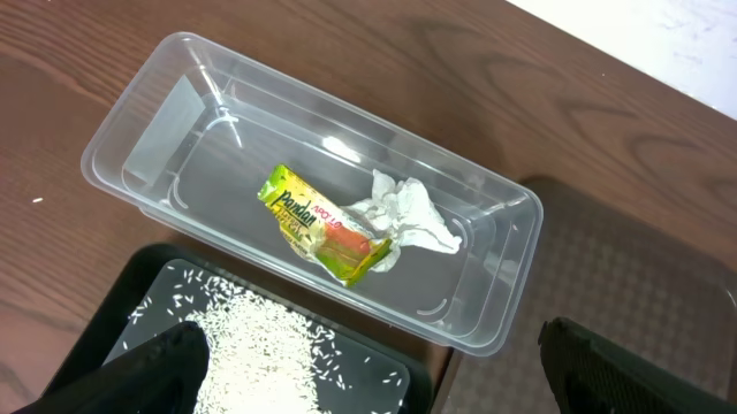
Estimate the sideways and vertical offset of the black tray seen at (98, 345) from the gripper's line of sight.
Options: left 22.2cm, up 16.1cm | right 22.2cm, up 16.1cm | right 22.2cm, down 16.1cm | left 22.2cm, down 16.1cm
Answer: left 22.2cm, down 16.1cm
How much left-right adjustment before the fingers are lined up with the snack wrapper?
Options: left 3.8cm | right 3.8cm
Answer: left 3.8cm
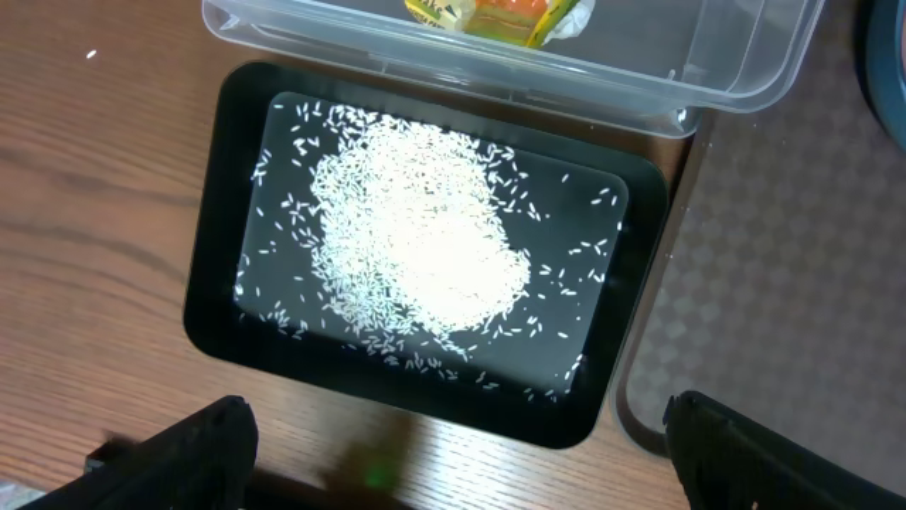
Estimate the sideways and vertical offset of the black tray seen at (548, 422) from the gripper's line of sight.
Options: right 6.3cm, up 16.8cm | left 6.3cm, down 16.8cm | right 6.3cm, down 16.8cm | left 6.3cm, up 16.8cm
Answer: right 6.3cm, down 16.8cm
